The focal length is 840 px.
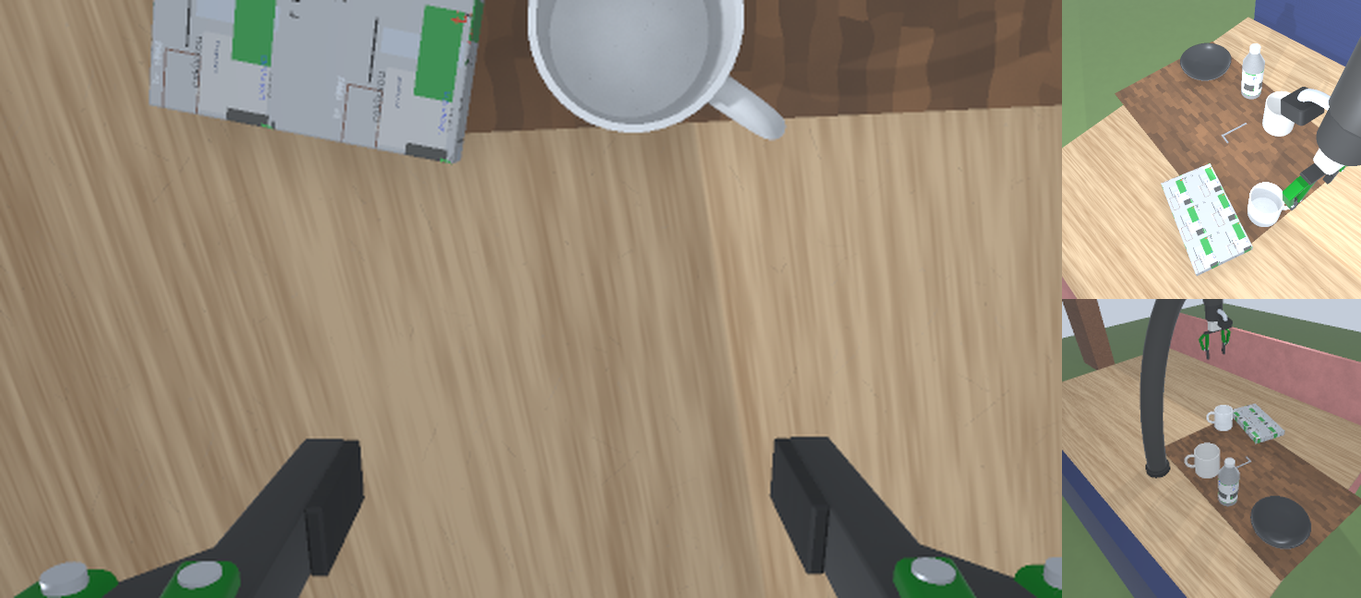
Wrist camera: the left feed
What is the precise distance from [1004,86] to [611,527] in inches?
11.61

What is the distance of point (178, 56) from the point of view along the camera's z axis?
389 mm

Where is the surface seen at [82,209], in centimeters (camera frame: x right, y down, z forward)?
(-22.7, -4.5, 44.0)

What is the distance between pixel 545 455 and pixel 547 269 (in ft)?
0.34

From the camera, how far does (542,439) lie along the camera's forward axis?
0.45 metres

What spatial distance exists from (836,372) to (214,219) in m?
0.33

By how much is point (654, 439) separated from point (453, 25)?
0.23m

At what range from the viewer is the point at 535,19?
1.029 feet

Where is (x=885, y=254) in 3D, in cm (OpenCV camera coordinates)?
(17.6, -2.2, 41.0)

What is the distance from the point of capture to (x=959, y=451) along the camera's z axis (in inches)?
16.97

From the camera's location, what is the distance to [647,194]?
0.41 meters

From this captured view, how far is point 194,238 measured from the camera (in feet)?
1.44

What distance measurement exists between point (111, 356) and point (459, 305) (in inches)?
7.47

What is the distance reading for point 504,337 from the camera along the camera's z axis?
1.434 ft

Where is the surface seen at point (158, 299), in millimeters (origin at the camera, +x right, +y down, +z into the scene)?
(-193, 0, 448)

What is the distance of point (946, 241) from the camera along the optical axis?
1.332 ft

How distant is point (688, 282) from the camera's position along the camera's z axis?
16.61 inches
